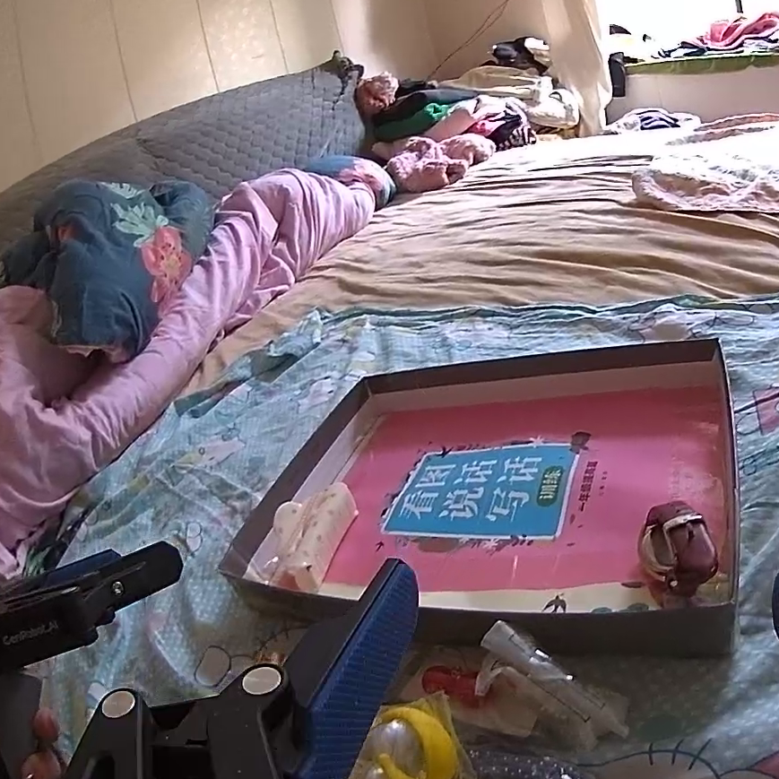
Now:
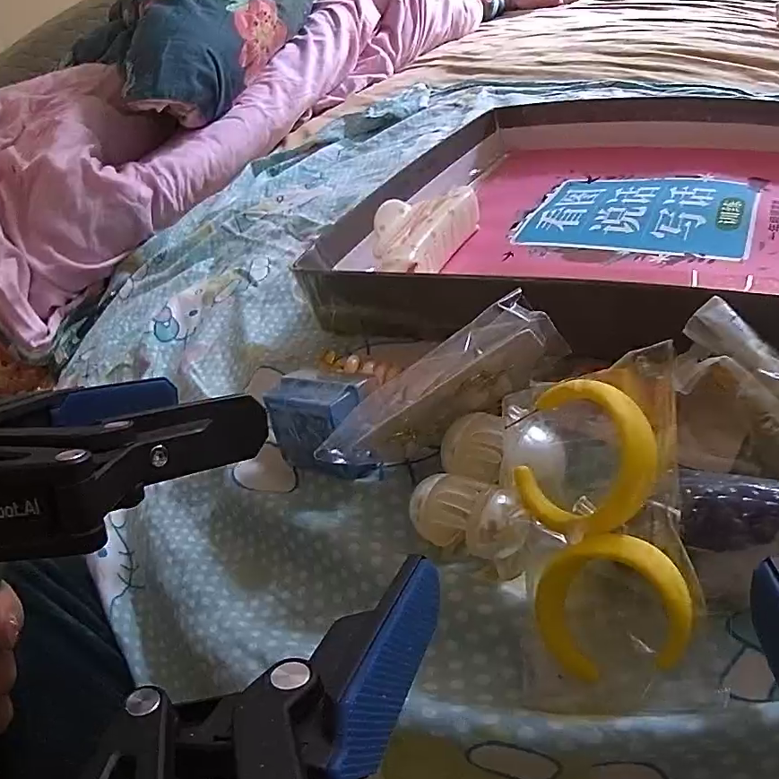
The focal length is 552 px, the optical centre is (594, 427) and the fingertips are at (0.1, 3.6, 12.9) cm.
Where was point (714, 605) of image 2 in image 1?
out of view
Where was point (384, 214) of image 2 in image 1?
[280, 517]
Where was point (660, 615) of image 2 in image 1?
out of view
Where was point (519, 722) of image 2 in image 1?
out of view
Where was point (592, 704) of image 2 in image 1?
out of view
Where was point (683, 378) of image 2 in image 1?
[482, 682]
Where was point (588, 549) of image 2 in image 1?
out of view
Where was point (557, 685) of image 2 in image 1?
out of view
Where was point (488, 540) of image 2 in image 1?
out of view
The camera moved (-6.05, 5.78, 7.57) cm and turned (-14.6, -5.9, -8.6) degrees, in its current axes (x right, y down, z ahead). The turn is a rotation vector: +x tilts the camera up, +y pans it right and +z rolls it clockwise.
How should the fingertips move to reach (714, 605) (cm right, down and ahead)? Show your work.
In image 1: out of view, so can't triangulate
Estimated depth ≈ 13.8 cm
Right of the camera ≈ 3.2 cm
Down from the camera ≈ 4.7 cm
From the fingertips = (right, down, depth) - fingertips = (3.2, 4.7, 13.8) - (0.1, 3.6, 12.9) = (3.1, 1.1, 0.9) cm
Between the fingers? maybe
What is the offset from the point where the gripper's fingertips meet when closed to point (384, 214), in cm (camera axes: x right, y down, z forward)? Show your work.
In image 1: (280, 517)
Lens distortion: too large to triangulate
Estimated depth ≈ 25.6 cm
Right of the camera ≈ -10.9 cm
Down from the camera ≈ -11.0 cm
From the fingertips = (right, down, depth) - fingertips = (-10.9, -11.0, 25.6) - (0.1, 3.6, 12.9) = (-11.0, -14.6, 12.7) cm
Between the fingers? no
